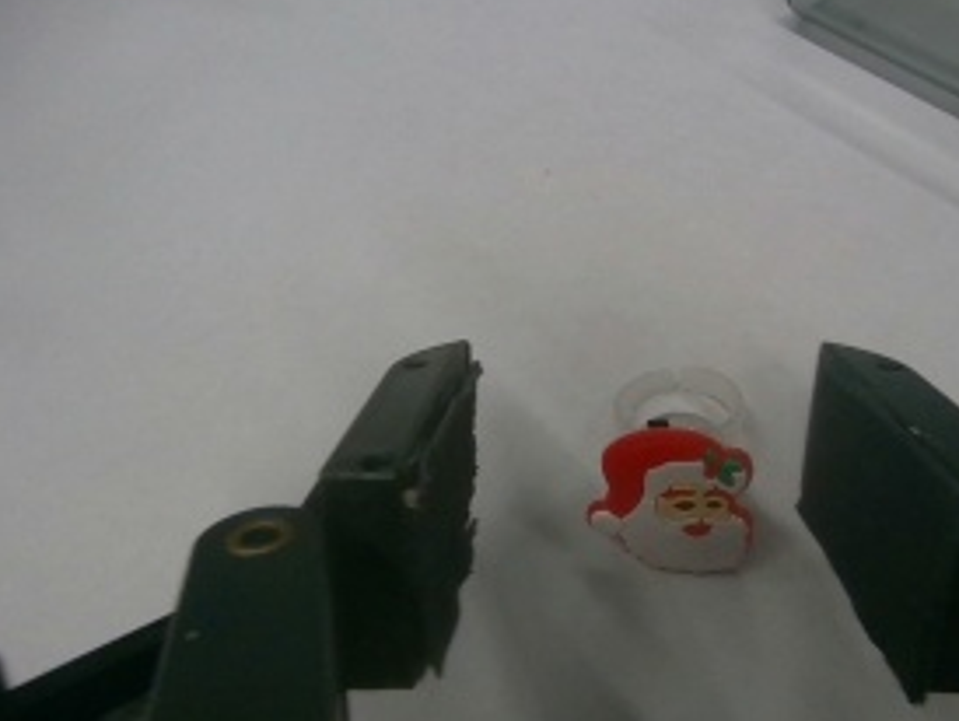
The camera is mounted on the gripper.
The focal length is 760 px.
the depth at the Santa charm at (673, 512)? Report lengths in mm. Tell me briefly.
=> The estimated depth of the Santa charm at (673, 512) from the camera is 101 millimeters.
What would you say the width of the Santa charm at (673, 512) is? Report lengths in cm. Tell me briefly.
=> A gripper closing on the Santa charm at (673, 512) needs an opening of about 2.1 centimeters.
